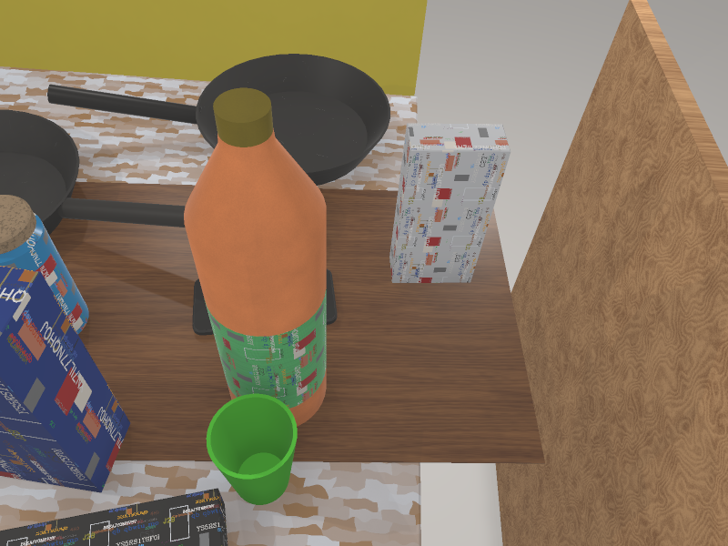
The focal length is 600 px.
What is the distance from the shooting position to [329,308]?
0.606 m

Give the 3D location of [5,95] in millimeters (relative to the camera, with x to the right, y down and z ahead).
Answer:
(-481, -238, 807)

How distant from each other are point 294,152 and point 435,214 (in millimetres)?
270

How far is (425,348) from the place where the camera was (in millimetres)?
592

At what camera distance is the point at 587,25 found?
7.764ft

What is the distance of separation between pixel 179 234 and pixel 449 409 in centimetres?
34.9

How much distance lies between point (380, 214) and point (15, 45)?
0.743m

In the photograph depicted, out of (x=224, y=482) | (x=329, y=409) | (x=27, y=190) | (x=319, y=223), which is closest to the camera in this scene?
(x=319, y=223)

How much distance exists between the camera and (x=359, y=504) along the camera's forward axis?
1.631ft

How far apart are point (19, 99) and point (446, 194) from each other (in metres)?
0.615

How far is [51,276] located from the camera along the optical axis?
1.685 feet

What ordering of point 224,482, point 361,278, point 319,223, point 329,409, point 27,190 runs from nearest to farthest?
point 319,223 < point 224,482 < point 329,409 < point 361,278 < point 27,190

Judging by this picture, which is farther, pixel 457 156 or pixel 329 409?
pixel 329 409

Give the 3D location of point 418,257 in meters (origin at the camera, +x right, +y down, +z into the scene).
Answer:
(0.055, -0.016, 0.607)

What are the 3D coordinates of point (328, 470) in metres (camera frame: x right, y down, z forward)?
(-0.031, 0.169, 0.513)

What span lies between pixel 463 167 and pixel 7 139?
22.08 inches

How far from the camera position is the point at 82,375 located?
431mm

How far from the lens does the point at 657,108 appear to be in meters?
0.649

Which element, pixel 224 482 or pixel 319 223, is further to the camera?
pixel 224 482

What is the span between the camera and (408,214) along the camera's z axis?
1.829ft

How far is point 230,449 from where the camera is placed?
18.86 inches

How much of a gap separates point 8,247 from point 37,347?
138 mm
